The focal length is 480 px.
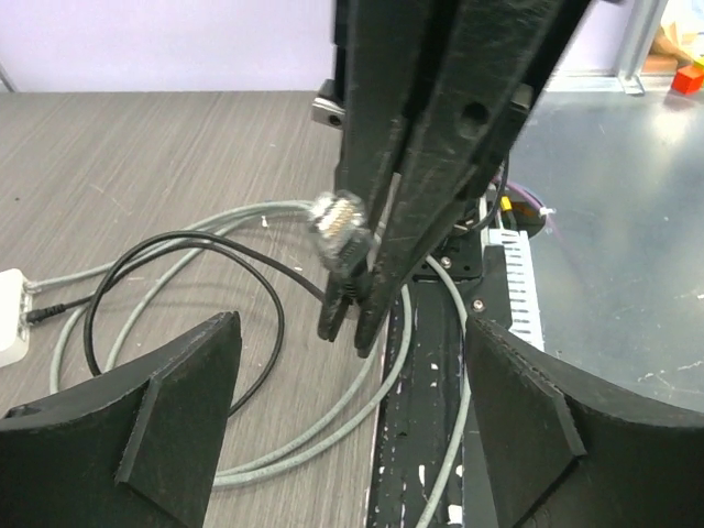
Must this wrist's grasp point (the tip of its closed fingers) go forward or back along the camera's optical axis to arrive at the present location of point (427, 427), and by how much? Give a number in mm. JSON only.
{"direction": "forward", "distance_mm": 213}

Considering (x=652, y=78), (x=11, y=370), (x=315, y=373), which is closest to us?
(x=315, y=373)

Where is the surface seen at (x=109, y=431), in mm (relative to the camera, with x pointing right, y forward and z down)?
(-37, 72, 25)

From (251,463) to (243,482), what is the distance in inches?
0.54

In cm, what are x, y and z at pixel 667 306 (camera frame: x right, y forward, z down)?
(27.9, 41.3, 3.7)

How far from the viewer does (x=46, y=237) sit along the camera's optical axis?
0.550 m

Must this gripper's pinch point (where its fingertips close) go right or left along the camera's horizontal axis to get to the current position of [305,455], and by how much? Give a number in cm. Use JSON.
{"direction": "left", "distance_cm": 3.4}

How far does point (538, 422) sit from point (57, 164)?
726 mm

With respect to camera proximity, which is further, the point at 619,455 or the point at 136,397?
the point at 136,397

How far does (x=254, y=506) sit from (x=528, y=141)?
1.651 ft

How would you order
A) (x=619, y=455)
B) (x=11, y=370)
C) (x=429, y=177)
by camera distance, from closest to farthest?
1. (x=619, y=455)
2. (x=429, y=177)
3. (x=11, y=370)

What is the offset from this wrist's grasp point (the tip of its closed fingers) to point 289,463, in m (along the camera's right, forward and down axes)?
(-0.045, 0.195, 0.126)

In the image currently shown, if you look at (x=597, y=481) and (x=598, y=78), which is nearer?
(x=597, y=481)

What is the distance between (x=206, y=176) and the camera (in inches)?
23.66

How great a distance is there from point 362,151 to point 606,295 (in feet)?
1.228

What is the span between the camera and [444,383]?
0.385 m

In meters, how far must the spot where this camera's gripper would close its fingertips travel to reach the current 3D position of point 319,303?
0.304

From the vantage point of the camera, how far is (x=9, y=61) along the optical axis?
793 millimetres

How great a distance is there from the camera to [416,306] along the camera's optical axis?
1.437 ft

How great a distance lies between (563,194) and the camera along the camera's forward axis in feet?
1.703

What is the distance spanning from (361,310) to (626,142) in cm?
56.0

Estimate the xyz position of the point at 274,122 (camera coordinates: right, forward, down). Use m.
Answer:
(-0.109, 0.673, -0.199)

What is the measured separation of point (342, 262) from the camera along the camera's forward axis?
0.358ft

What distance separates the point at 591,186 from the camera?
0.524m

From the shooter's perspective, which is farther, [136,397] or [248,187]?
[248,187]

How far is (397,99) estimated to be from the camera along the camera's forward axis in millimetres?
130

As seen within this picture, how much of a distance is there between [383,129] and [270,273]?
1.192 ft
